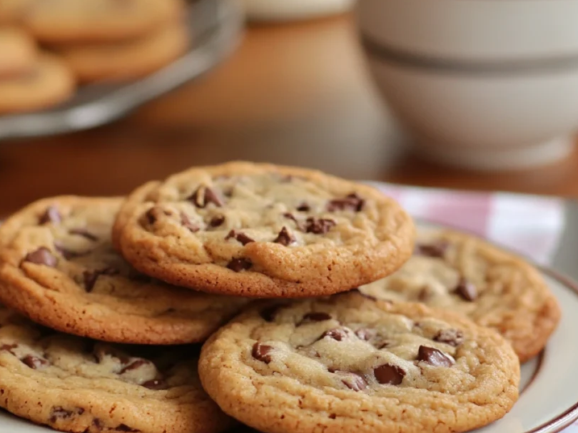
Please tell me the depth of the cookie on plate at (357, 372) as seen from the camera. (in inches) From the viewpoint of this photo, the cookie on plate at (357, 372) is 17.1 inches away.
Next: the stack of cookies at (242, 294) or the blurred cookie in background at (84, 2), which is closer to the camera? Comparing the stack of cookies at (242, 294) and the blurred cookie in background at (84, 2), the smaller distance from the camera belongs to the stack of cookies.
